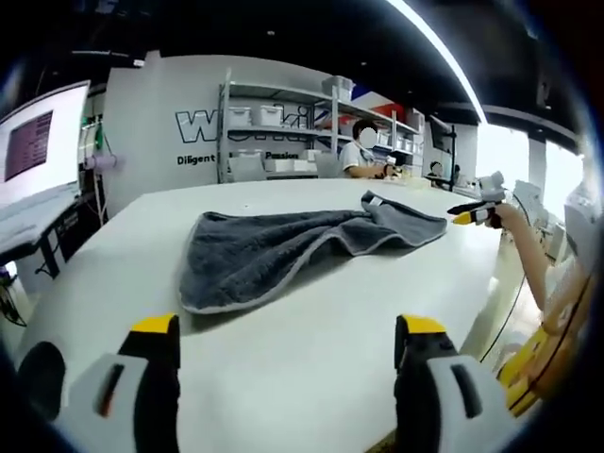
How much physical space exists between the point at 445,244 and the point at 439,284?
213mm

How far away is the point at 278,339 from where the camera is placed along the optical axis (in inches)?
7.42

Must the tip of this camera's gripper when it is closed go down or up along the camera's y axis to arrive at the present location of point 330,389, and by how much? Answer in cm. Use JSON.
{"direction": "down", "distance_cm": 9.1}

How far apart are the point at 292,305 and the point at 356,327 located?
0.085 m

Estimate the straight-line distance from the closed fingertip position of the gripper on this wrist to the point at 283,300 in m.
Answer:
0.133

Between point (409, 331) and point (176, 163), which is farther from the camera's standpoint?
point (176, 163)

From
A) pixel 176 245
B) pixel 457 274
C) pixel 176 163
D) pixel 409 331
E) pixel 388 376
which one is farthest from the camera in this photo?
pixel 176 163

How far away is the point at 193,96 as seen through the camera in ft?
7.552

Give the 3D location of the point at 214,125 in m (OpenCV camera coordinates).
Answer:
(-1.353, -1.629, 2.685)

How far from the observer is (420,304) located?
8.95 inches

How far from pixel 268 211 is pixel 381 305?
47.8 centimetres

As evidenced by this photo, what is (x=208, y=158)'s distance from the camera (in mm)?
2808

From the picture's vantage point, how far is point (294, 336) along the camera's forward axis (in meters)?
0.193

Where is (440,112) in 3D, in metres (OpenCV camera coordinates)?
(4.580, -3.743, 4.442)

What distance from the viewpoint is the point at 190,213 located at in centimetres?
60.4

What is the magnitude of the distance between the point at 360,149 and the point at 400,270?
1957 millimetres

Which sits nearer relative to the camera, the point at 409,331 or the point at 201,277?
the point at 409,331

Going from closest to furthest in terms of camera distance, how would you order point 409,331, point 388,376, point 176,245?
point 409,331, point 388,376, point 176,245

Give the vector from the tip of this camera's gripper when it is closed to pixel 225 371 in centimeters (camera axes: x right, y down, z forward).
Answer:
(-6.8, 8.5, 1.9)

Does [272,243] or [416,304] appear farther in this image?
[272,243]

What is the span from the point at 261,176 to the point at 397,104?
5001 millimetres

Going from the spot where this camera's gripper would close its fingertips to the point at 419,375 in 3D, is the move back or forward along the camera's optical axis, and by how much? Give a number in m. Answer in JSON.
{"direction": "back", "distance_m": 0.071}

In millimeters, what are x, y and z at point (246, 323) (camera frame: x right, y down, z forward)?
(-61, 110, 207)

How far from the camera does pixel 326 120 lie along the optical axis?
141.37 inches

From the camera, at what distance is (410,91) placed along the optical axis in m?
3.763

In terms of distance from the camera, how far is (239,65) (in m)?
2.447

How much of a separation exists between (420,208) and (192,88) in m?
3.393
